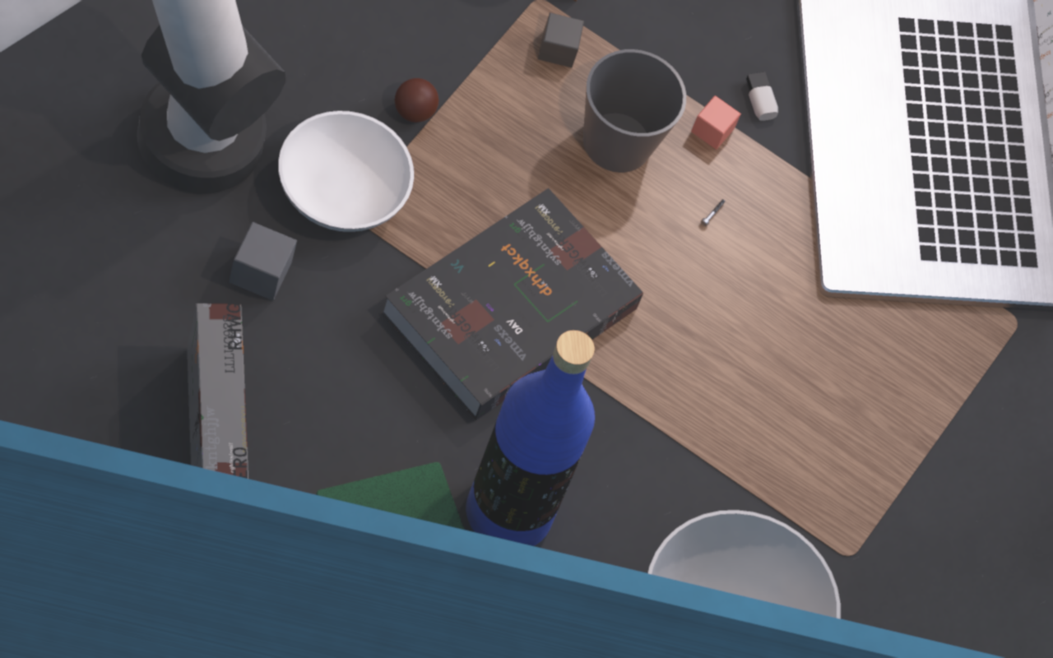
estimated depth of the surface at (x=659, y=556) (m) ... 3.04
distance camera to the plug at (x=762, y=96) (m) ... 3.34
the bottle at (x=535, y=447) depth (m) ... 2.93
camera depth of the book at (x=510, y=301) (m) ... 3.17
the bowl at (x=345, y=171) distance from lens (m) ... 3.24
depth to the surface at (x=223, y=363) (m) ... 3.03
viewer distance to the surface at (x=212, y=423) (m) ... 3.01
